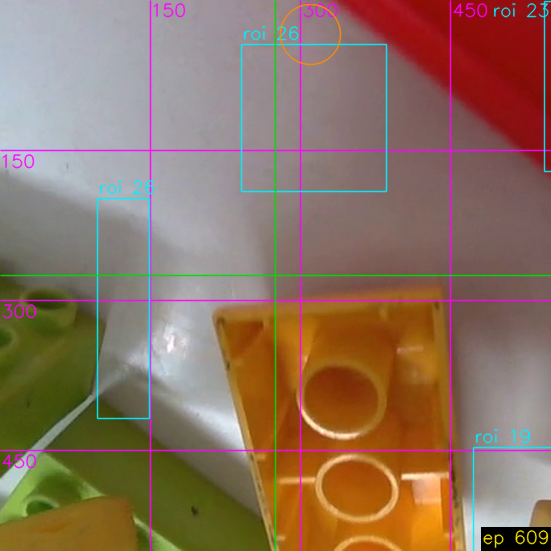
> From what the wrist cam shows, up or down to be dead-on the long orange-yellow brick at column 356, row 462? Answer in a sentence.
In the wrist camera image, pointing straight at the long orange-yellow brick at column 356, row 462 requires the gripper to move up.
